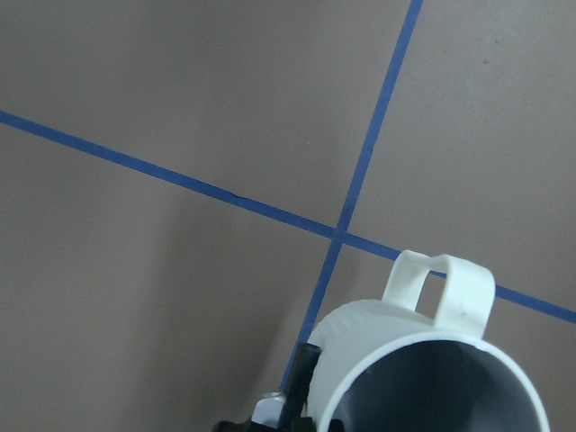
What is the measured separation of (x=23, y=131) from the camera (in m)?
0.365

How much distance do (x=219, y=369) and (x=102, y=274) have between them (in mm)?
131

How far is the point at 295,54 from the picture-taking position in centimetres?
36.6

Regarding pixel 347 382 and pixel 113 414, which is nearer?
pixel 347 382

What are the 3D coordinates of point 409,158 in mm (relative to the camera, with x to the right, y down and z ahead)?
(105, -52, 366)

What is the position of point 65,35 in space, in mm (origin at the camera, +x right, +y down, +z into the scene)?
(-196, -160, 365)

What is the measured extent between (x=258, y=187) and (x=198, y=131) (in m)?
0.072

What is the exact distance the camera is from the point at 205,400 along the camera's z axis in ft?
1.195

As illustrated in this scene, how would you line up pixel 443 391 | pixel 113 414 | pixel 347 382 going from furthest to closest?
1. pixel 113 414
2. pixel 443 391
3. pixel 347 382

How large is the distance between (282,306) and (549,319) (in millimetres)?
234

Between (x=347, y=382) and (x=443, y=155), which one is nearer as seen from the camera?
(x=347, y=382)

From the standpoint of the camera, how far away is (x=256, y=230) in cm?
36.5

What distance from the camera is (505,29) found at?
366 millimetres

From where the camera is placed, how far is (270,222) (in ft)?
1.198

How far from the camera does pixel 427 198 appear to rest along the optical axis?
1.200 ft

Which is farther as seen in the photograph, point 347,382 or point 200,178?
point 200,178

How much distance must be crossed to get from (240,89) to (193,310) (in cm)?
19.8

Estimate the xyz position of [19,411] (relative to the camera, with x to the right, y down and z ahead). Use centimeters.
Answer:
(-23.5, 16.9, 36.3)

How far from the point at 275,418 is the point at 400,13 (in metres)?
0.339

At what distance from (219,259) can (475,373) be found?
0.748ft

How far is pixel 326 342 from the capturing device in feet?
0.625

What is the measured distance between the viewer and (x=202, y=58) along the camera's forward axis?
366 millimetres

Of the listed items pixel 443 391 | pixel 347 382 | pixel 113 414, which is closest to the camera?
pixel 347 382
